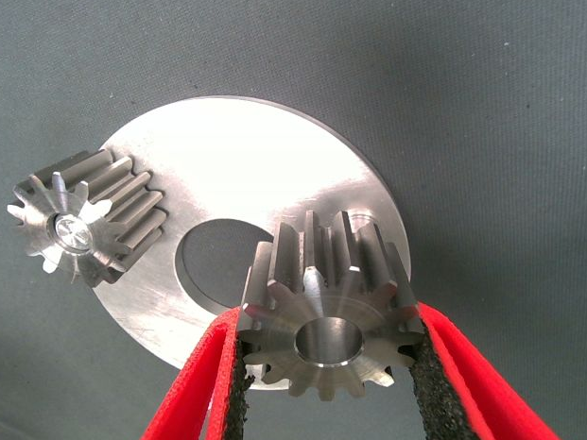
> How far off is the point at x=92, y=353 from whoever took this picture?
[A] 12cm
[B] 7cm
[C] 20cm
C
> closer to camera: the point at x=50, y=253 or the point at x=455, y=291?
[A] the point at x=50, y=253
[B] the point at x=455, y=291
A
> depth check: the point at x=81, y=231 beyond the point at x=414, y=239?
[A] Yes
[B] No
B
